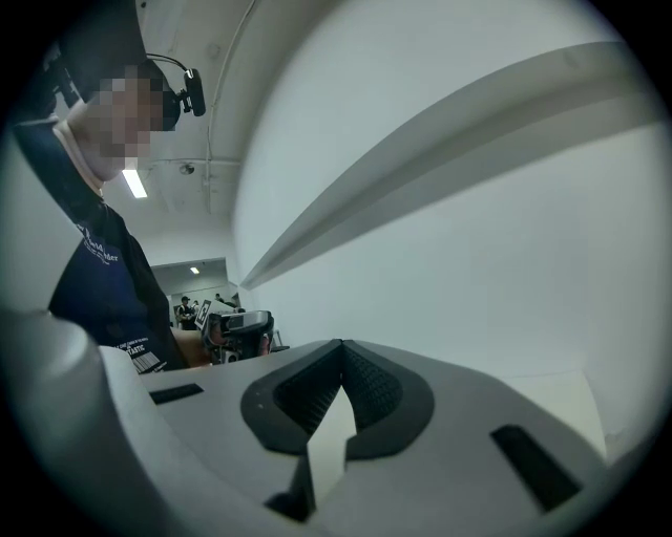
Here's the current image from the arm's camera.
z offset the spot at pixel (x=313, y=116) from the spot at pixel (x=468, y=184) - 16.9 centimeters
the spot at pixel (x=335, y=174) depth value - 45.6 centimeters
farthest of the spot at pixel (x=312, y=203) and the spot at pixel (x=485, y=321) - the spot at pixel (x=312, y=203)
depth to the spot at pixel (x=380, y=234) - 56.8 centimeters
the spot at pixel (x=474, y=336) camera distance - 35.8 centimeters
